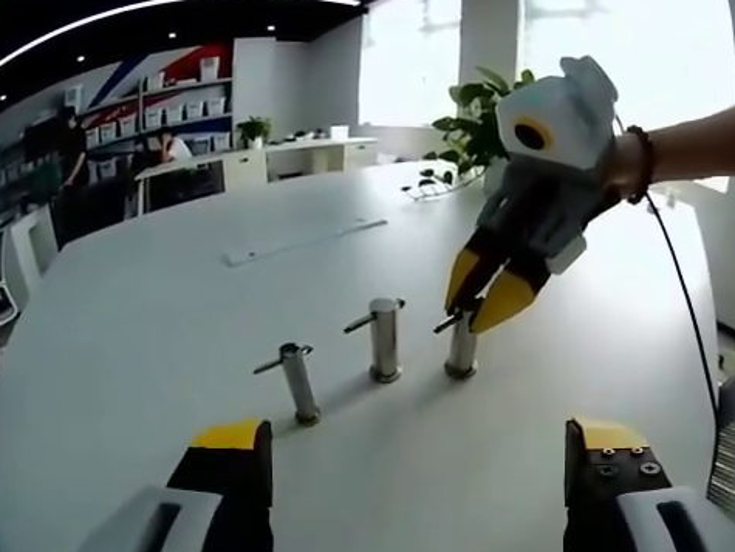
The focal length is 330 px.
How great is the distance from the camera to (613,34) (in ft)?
4.595

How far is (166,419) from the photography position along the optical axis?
20.5 cm

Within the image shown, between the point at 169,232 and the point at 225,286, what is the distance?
1.183 feet

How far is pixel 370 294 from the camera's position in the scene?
1.219ft

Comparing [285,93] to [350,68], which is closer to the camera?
[350,68]

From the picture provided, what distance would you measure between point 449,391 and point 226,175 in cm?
296.2

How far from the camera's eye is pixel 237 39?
13.475ft

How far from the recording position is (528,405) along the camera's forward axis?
0.210 meters

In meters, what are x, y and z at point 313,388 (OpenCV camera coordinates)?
(-0.044, 0.087, 0.242)

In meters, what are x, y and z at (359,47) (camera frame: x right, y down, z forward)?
(-0.225, -3.293, 3.903)

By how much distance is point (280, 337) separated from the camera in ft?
0.993

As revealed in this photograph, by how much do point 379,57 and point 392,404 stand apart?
4.593 meters

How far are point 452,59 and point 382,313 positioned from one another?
3.572m

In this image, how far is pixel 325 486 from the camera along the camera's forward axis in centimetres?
16.7

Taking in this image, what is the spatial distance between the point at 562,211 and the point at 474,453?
17.3 centimetres

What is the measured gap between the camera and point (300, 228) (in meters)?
0.590

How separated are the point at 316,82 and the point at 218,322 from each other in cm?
583.4

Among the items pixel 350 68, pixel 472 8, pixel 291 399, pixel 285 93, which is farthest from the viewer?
pixel 285 93

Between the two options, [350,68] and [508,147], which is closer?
[508,147]

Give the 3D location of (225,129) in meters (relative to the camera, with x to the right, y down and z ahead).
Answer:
(-2.377, -2.353, 4.596)

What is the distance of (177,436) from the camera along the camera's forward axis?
0.192 meters

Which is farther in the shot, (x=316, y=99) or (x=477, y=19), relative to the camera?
(x=316, y=99)

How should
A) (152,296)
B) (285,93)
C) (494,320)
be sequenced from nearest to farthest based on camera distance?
(494,320)
(152,296)
(285,93)
